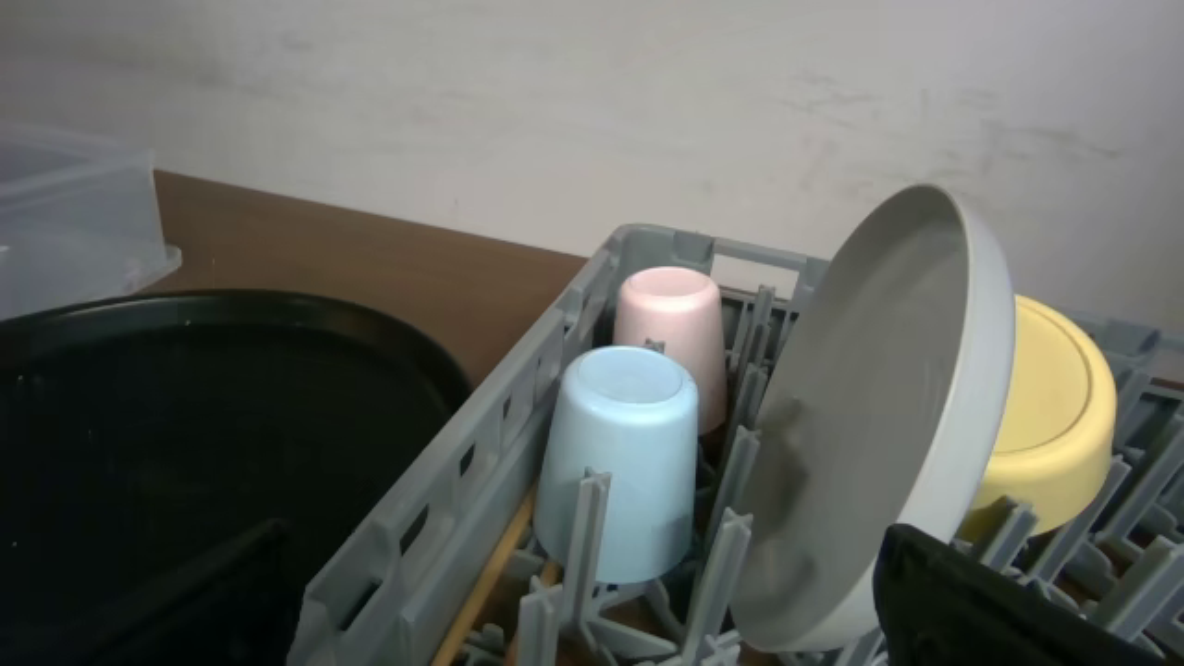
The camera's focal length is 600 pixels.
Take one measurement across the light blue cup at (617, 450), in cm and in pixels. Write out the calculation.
Actual size ≈ 10.1 cm
Edge pixels: (608, 582), (625, 346)
Size in the image = √((625 - 608)² + (582 - 346)²) = 237 px
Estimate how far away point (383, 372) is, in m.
0.415
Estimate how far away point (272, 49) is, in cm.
64.6
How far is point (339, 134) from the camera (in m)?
0.670
